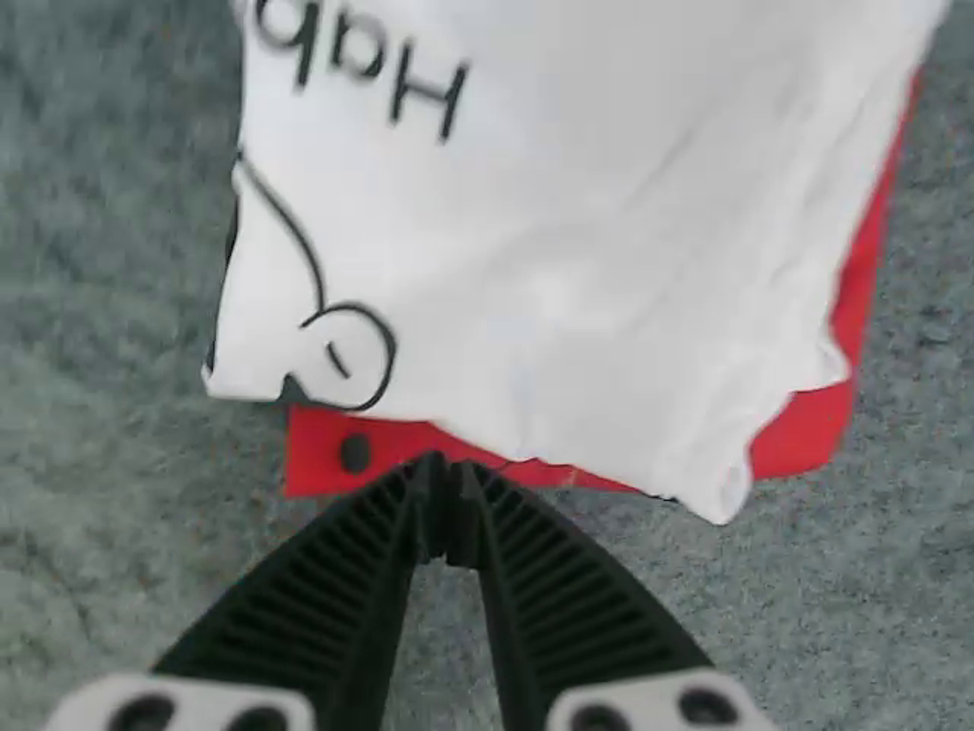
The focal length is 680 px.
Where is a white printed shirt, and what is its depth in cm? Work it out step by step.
Position in the image: (579, 229)
Edges: (234, 221), (875, 265)
Size in the image = √((875 − 234)² + (265 − 221)²) = 643 px
Actual size ≈ 17.0 cm
Depth = focal length × actual size / size in the image = 680 × 17.0 / 643 = 18.0 cm
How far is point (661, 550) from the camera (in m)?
0.245
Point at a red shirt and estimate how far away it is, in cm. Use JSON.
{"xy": [792, 434], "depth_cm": 19.7}
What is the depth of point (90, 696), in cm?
7.1
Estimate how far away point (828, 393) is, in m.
0.195
